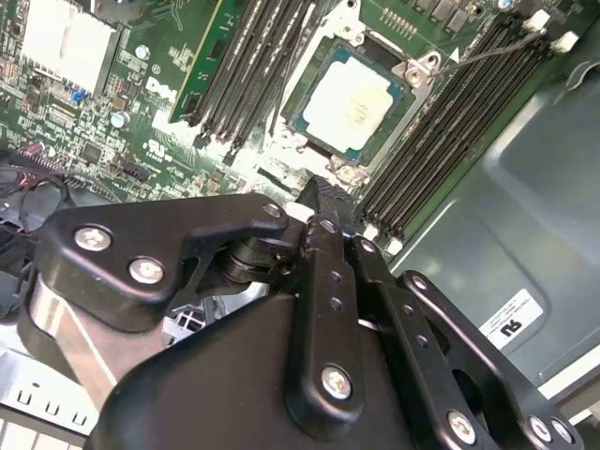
Operator: Am I right that the cpu seen at (352, 98) is wider than 2 centimetres?
Robot: yep
Operator: What's the z-distance of the cpu seen at (352, 98) from the camera? Tell me briefly.
Robot: It's about 21.7 centimetres away.
